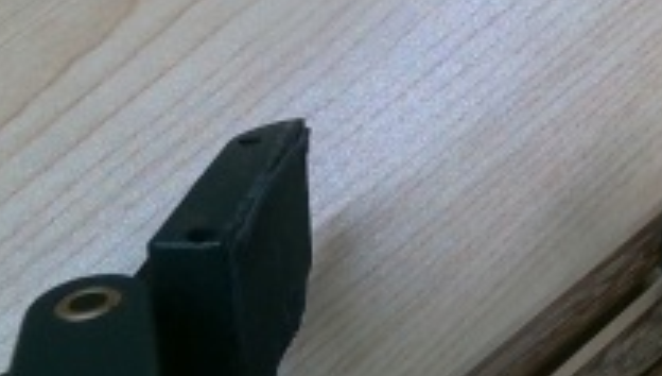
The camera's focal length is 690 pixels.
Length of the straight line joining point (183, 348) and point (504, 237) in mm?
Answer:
Approximately 58 mm.
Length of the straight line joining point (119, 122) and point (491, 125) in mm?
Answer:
Approximately 66 mm.
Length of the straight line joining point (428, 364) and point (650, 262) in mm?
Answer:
Approximately 39 mm.
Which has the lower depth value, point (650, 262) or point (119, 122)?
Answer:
Point (650, 262).
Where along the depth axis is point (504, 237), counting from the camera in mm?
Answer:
Approximately 112 mm.
